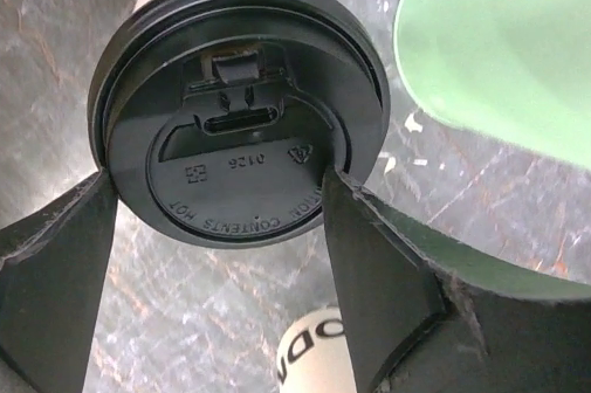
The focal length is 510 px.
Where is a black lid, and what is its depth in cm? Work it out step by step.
Pixel: (238, 94)
Opposite edges: (89, 110), (387, 110)
Span in the image = 387 - 89 = 298 px
True span ≈ 8.5 cm
Depth = focal length × true span / span in the image = 510 × 8.5 / 298 = 14.5 cm
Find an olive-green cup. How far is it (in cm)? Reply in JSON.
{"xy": [558, 18], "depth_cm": 15.2}
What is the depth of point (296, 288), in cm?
28.7
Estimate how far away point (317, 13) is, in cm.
13.3
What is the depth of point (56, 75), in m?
0.252
